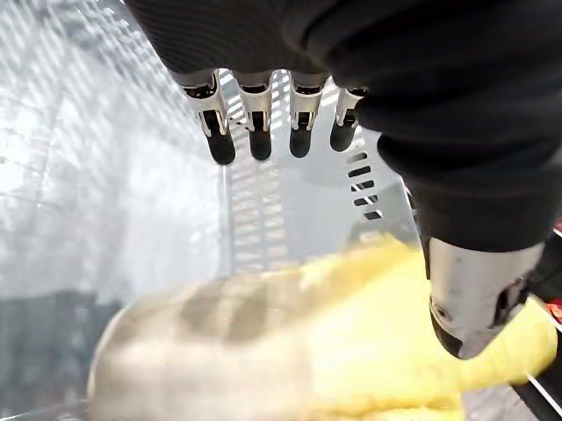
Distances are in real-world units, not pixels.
Operator: Work out how far the point at column 140, row 15 is from the point at column 500, row 319.
Robot: Taking depth into account, the point at column 140, row 15 and the point at column 500, row 319 are 13.1 centimetres apart.
Operator: does the camera sit more than 30 centimetres from the point at column 227, row 158
Robot: No.
Operator: How far does the point at column 500, row 319 lie from the point of view of this shot?
Robot: From the viewpoint of this photo, the point at column 500, row 319 is 8.0 centimetres away.
